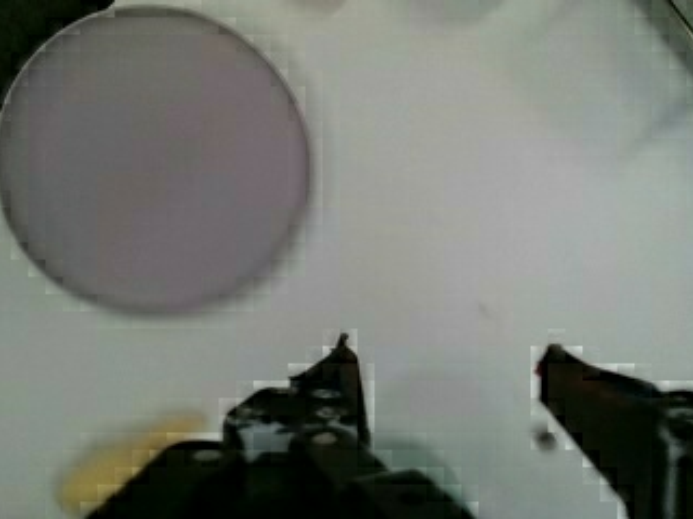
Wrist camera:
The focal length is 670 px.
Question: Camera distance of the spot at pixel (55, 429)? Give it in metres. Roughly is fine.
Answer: That's 0.51 metres.

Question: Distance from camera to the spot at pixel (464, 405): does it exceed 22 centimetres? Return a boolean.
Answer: True

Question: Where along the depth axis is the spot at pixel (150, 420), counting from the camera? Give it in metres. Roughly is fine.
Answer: The depth is 0.52 metres.

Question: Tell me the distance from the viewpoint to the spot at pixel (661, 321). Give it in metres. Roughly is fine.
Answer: 0.55 metres from the camera.

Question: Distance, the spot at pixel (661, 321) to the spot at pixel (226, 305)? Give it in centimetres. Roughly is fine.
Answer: Straight line: 35 centimetres.

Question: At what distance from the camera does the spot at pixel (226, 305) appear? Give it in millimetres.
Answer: That's 527 millimetres.

